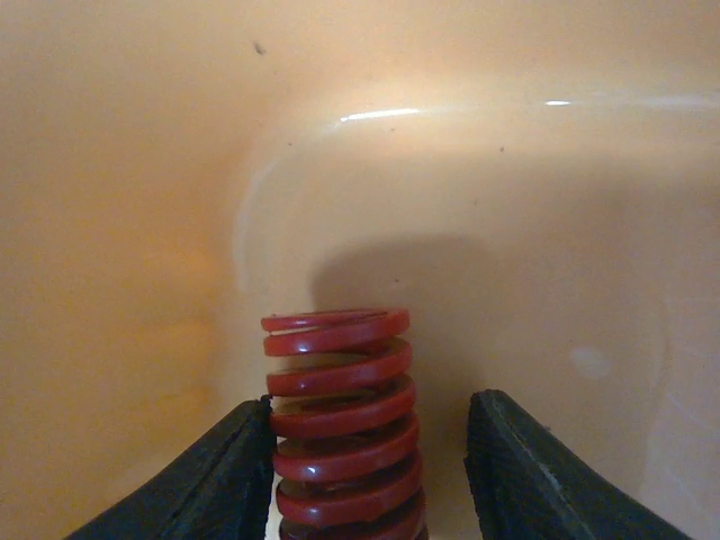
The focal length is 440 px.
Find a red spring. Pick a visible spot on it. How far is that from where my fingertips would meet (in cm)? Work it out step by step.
Where the fingertips would meet: at (361, 418), depth ~ 9.6 cm
Red spring: at (349, 464), depth ~ 7.7 cm
Forward = object depth - fingertip depth = 7.7 - 9.6 = -1.9 cm
Right of the fingertips ~ -0.2 cm
Down from the fingertips ~ 0.2 cm
Total distance = sqrt(forward**2 + right**2 + down**2) = sqrt((-1.9)**2 + (-0.2)**2 + 0.2**2) = 1.9 cm
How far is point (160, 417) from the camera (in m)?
0.085
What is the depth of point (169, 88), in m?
0.069
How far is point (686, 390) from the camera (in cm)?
8.7
